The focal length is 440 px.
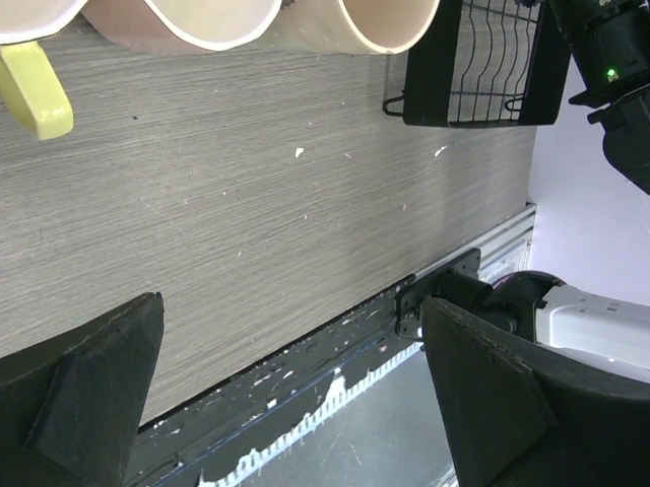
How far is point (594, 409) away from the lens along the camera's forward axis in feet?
0.211

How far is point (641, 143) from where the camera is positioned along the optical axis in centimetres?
36.7

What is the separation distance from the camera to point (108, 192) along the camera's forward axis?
28.4 cm

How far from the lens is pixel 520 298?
0.535 metres

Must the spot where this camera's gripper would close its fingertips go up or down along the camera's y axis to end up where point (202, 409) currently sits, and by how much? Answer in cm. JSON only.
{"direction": "down", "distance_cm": 13.2}

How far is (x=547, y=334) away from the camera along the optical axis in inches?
20.16

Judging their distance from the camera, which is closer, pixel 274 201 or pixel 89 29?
pixel 89 29

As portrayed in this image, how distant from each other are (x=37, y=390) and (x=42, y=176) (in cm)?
22.8

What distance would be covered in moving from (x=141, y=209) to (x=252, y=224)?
100 mm

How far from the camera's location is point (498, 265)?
775 millimetres

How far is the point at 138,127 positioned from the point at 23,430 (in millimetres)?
256

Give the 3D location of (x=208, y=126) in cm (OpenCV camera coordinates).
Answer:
(-8.7, -8.8, 32.4)

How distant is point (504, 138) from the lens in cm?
66.6

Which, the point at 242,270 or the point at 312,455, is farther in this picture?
the point at 312,455

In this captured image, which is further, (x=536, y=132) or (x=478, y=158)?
(x=536, y=132)

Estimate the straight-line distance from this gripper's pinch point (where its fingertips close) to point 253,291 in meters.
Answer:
0.257

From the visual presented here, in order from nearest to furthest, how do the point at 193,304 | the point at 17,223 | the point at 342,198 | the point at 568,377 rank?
the point at 568,377 < the point at 17,223 < the point at 193,304 < the point at 342,198

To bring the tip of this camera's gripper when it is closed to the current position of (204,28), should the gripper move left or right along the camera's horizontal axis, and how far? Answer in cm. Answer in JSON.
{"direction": "left", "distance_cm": 4.1}

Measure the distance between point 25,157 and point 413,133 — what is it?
1.267ft

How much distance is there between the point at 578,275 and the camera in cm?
80.9

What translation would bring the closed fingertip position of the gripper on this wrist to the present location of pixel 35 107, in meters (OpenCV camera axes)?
(-0.100, -0.072, 0.013)

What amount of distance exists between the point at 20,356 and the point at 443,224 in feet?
1.870

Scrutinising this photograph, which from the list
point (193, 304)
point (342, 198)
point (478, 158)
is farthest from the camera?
point (478, 158)

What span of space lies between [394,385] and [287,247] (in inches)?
12.65

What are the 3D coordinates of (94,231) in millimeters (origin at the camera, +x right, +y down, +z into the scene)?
(-154, -8, 284)

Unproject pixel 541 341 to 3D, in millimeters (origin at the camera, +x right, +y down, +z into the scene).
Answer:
(249, 113, 517)

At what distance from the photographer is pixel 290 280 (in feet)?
1.406
